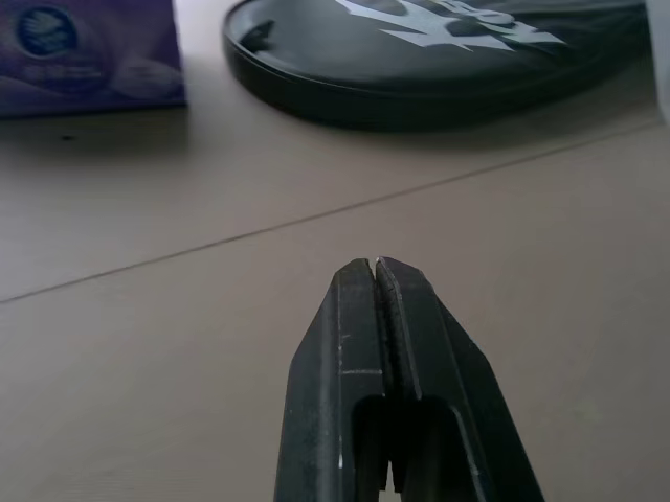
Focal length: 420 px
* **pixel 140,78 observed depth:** 215 mm
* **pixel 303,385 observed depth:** 63 mm
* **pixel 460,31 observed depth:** 279 mm
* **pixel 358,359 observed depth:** 62 mm
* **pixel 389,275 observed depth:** 79 mm
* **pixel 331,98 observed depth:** 232 mm
